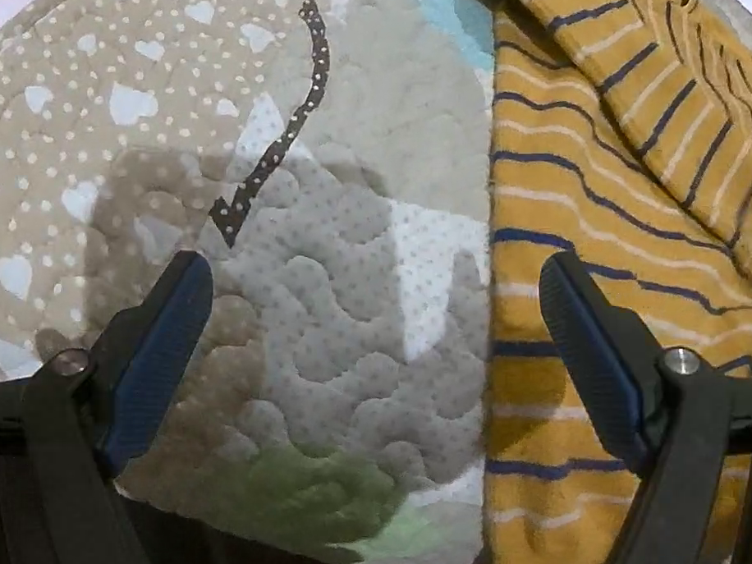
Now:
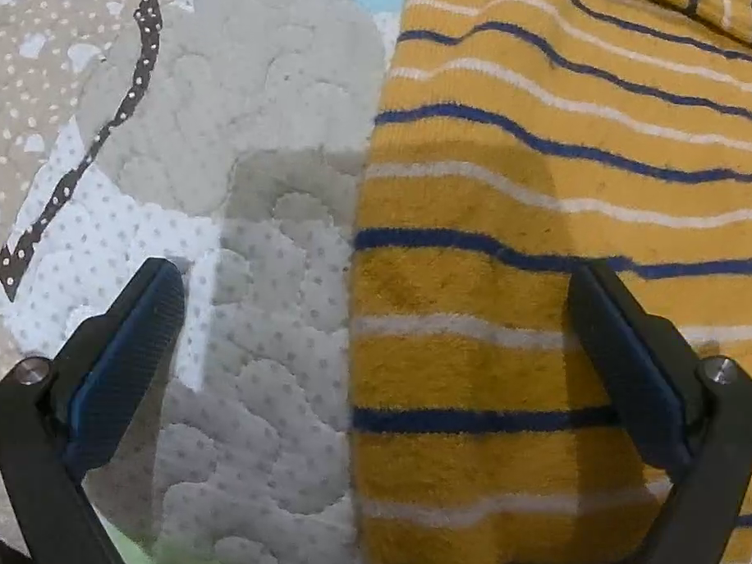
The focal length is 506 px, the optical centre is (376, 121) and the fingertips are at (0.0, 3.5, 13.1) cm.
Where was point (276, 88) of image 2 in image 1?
[418, 110]
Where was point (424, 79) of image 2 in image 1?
[527, 133]
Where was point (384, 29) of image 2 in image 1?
[482, 82]
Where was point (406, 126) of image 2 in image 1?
[518, 163]
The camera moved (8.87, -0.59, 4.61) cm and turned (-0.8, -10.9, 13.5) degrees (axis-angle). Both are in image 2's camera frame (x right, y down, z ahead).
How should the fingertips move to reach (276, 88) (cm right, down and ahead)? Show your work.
In image 1: (418, 110)
Lens distortion: small
With the camera's turn undone = (418, 110) rotated by (0.8, 10.9, -13.5) degrees = (512, 81)
Shift in x = 512 − 276 = 236 px
Pixels from centre = 512 − 376 = 136 px
Depth = (focal length × move right − pixels from centre × move ahead) / shift = (506 × 8.87 − 136 × 4.61) / 236 = (4488.22 − 626.96) / 236 = 3861.26 / 236 = 16.4 cm
Right of the camera = (x − centre x) × depth / focal length = (276 − 376) × 16.4 / 506 = -3.2 cm
Down from the camera = (y − centre y) × depth / focal length = (88 − 121) × 16.4 / 506 = -1.1 cm
From the fingertips = (right, down, depth) − fingertips = (-3.2, -1.1, 16.4) − (0.0, 3.5, 13.1) = (-3.2, -4.6, 3.3) cm
Is that point where the fingertips would close? no
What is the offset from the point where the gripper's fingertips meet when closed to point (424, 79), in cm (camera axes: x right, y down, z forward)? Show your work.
In image 1: (527, 133)
Lens distortion: small
With the camera's turn undone = (527, 133) rotated by (0.8, 10.9, -13.5) degrees = (636, 76)
Shift in x = 636 − 424 = 212 px
Pixels from centre = 636 − 376 = 260 px
Depth = (focal length × move right − pixels from centre × move ahead) / shift = (506 × 8.87 − 260 × 4.61) / 212 = (4488.22 − 1198.6) / 212 = 3289.62 / 212 = 15.5 cm
Right of the camera = (x − centre x) × depth / focal length = (424 − 376) × 15.5 / 506 = 1.5 cm
Down from the camera = (y − centre y) × depth / focal length = (79 − 121) × 15.5 / 506 = -1.3 cm
From the fingertips = (right, down, depth) − fingertips = (1.5, -1.3, 15.5) − (0.0, 3.5, 13.1) = (1.5, -4.8, 2.4) cm
Is that point where the fingertips would close? no
